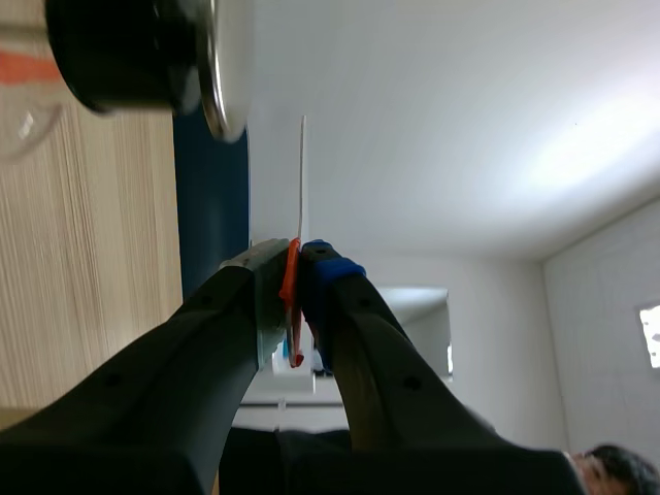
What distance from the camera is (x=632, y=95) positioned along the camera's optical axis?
4.171 feet

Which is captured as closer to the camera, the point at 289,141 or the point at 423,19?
the point at 423,19

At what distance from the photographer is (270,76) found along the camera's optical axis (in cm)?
125.3

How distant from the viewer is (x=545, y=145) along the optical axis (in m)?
1.542

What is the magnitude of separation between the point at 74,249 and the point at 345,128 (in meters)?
1.302

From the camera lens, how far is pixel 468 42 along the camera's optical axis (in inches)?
43.69

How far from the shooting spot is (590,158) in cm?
160.2

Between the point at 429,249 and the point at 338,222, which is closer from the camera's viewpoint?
the point at 338,222

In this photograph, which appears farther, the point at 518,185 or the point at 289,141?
the point at 518,185

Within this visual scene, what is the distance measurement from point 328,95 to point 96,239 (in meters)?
1.130

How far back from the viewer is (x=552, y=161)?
1.639 m

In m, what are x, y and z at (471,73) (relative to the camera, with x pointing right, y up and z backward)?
(0.413, 0.521, -1.219)

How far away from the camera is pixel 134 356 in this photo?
68 mm

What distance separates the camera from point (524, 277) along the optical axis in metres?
2.733

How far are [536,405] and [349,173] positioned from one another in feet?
6.200

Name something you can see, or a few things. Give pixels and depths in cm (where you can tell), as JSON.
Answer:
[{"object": "disc", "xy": [302, 175]}, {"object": "cap", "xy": [222, 62], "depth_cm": 9.1}]

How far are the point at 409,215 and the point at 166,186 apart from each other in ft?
5.917

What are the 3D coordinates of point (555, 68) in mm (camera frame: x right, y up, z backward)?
(651, 525, -1185)
